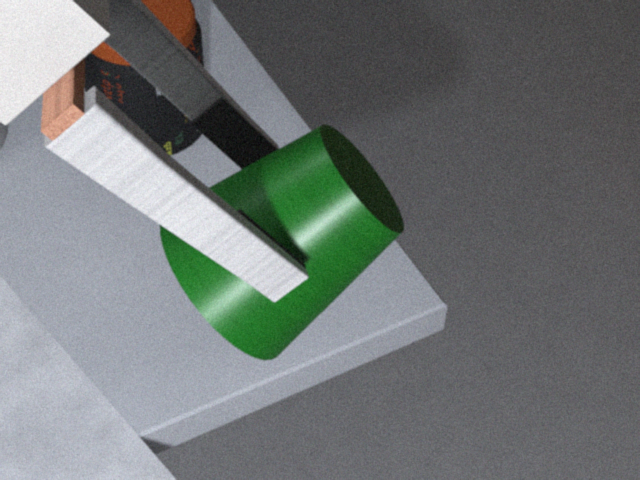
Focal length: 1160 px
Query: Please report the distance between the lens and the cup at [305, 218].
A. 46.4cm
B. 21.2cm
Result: A.
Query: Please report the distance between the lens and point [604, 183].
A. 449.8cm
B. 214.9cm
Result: B.
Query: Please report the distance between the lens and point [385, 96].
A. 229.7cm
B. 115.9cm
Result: A.
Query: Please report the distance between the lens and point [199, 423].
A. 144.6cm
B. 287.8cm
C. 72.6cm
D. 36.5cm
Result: C.
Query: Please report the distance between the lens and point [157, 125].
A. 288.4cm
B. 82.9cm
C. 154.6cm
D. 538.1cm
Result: B.
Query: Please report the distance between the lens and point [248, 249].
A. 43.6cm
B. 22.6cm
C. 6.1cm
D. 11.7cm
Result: A.
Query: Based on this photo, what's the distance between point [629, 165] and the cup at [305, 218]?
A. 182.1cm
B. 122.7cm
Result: A.
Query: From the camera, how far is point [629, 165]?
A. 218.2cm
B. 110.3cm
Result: A.
